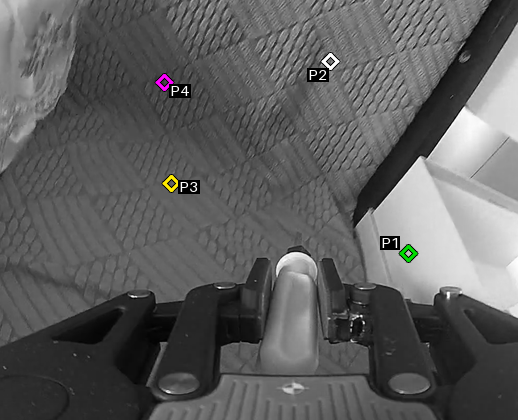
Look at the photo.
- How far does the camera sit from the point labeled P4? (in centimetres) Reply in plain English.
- 39 cm or so.
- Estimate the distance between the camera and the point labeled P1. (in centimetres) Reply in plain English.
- Estimated at 37 cm.
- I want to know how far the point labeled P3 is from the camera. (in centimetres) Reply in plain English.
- I'd say 39 cm.
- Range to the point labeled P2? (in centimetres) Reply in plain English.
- It's 37 cm away.
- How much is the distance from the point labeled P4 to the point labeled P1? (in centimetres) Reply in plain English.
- About 31 cm, straight-line.
